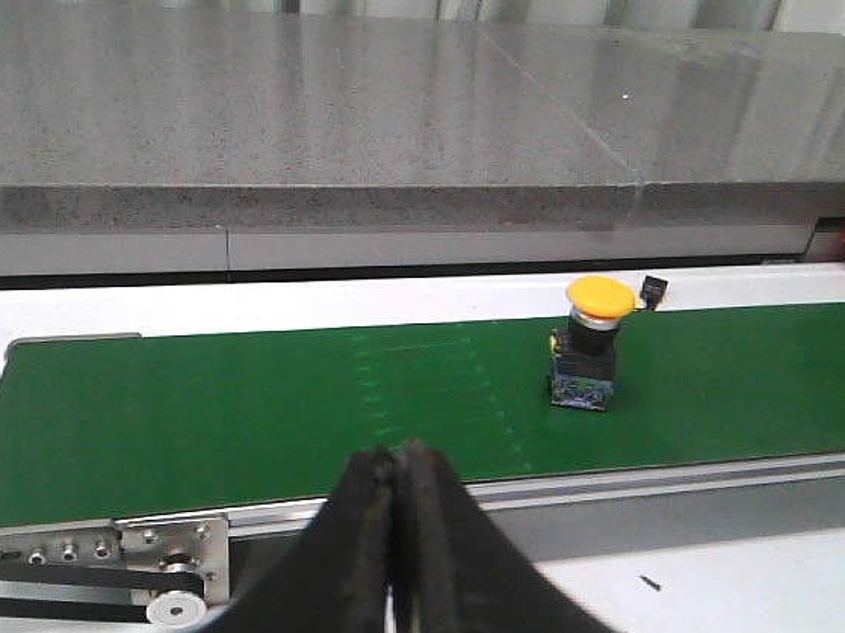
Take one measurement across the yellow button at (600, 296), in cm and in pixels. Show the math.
Real span ≈ 4.0 cm
Edges: (567, 288), (635, 305)
Span in the image = √((635 − 567)² + (305 − 288)²) = 70 px
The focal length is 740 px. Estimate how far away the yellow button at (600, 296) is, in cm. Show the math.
Depth = focal length × real span ÷ span in the image = 740 × 4.0 ÷ 70 = 42.3 cm
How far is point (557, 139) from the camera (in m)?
0.763
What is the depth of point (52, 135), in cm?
66.7
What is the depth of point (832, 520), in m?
0.496
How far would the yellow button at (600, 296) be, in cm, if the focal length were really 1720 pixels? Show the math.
Depth = focal length × real span ÷ span in the image = 1720 × 4.0 ÷ 70 = 98.3 cm
